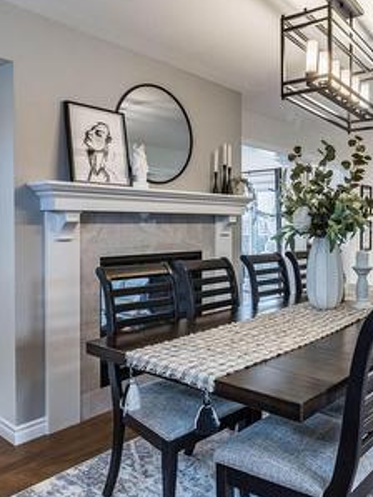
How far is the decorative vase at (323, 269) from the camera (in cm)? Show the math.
Endpoints: (325, 237), (325, 309)
Actual size ~ 36.9 cm
Size in pixels = 309 - 237 = 72 px
Focal length ~ 460 px
Depth = focal length * actual size / size in pixels = 460 * 36.9 / 72 = 235.8 cm
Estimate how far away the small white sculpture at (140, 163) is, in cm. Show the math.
Endpoints: (138, 143), (141, 187)
Actual size ~ 29.2 cm
Size in pixels = sqrt((141 - 138)**2 + (187 - 143)**2) = 44 px
Depth = focal length * actual size / size in pixels = 460 * 29.2 / 44 = 305.3 cm
